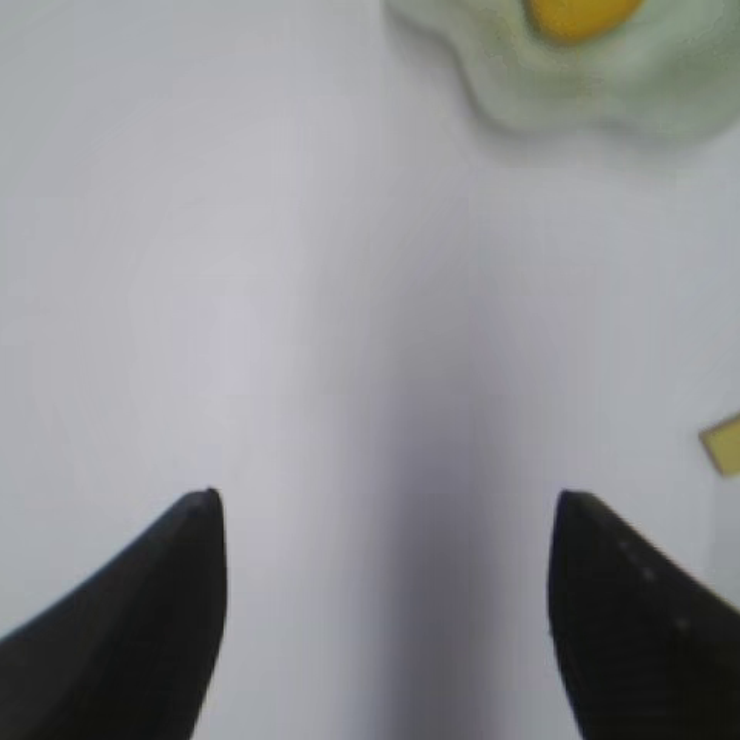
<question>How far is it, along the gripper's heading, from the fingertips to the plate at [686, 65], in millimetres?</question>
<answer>about 259 millimetres</answer>
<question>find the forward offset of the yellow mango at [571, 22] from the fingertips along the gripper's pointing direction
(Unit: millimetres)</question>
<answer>about 236 millimetres</answer>
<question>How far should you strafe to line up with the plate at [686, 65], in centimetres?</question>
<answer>right by 14 centimetres</answer>
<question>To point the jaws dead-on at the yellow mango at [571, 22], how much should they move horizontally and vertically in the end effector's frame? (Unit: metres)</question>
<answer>right by 0.08 metres, up by 0.08 metres</answer>
